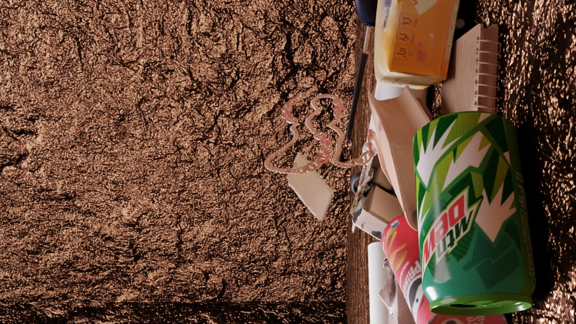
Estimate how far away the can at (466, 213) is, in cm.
42.2
